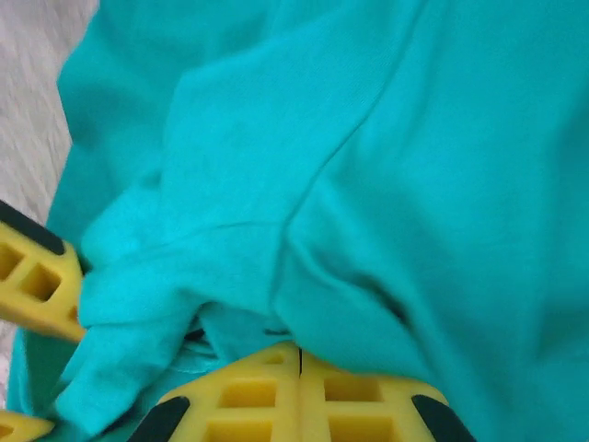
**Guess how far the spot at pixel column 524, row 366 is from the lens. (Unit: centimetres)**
Approx. 9.5cm

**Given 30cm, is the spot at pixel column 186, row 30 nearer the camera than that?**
Yes

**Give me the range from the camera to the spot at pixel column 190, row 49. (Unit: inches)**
Approx. 6.0in

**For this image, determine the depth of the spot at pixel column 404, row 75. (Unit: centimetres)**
Approx. 10.5cm

